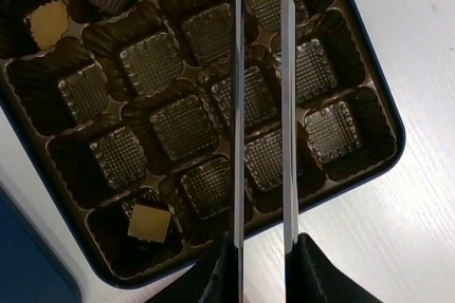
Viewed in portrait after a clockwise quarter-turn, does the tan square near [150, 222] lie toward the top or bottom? Top
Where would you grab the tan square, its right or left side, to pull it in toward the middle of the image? Right
